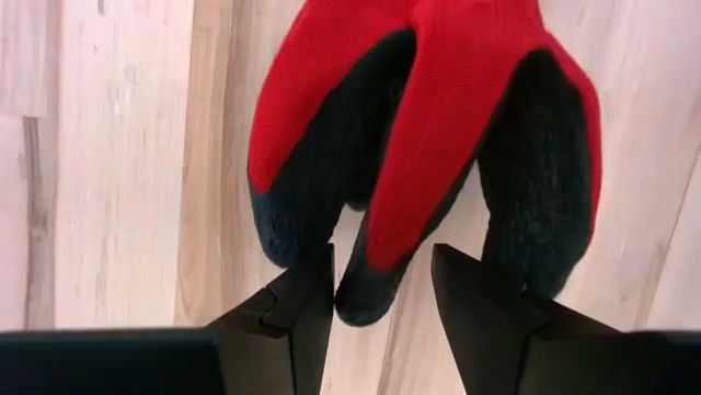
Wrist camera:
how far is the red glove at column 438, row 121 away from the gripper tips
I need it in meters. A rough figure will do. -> About 0.05 meters from the red glove at column 438, row 121.
